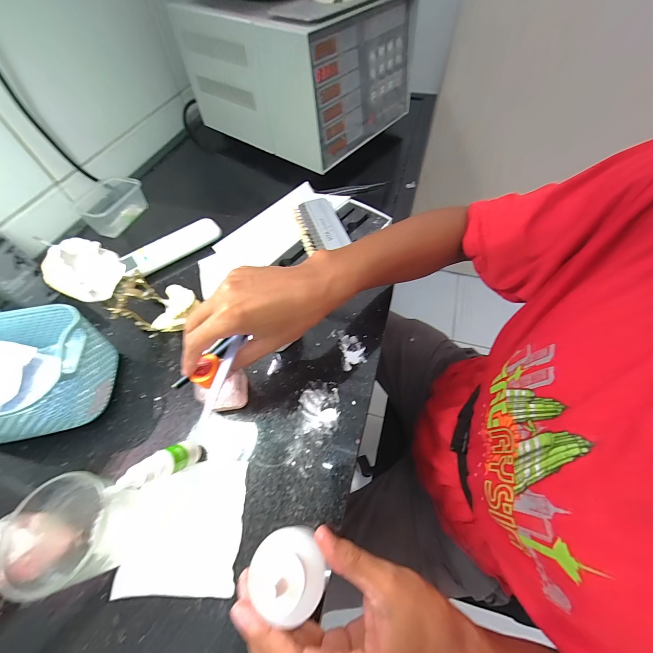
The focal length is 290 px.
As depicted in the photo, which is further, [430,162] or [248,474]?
[430,162]

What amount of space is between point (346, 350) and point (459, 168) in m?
1.06

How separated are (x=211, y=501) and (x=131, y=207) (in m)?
0.54

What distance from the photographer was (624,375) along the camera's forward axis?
7.16 inches

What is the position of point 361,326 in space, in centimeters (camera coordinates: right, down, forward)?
(4.7, 0.0, 38.0)

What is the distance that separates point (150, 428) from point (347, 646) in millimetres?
266

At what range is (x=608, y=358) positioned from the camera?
19.8 cm

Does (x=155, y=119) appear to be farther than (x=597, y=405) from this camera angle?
Yes

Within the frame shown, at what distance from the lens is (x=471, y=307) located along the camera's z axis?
93.2 centimetres

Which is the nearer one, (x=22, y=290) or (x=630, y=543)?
(x=630, y=543)

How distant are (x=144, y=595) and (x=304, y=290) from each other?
0.29 meters

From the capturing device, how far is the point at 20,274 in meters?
0.40

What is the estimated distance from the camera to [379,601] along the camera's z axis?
0.624ft

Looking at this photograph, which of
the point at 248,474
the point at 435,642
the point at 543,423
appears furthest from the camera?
the point at 248,474

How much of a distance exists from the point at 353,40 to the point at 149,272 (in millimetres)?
536

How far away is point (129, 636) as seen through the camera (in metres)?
0.23

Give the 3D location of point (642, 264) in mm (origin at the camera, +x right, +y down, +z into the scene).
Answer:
(219, -43, 200)

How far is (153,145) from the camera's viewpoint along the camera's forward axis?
2.603ft

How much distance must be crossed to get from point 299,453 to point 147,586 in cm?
16.1

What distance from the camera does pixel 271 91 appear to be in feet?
1.71

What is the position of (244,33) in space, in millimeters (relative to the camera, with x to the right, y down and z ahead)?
(-130, -468, 461)

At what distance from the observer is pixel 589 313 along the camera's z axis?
0.746 feet

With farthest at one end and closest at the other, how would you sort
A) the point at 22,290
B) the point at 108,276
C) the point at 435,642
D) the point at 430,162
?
the point at 430,162 → the point at 22,290 → the point at 108,276 → the point at 435,642
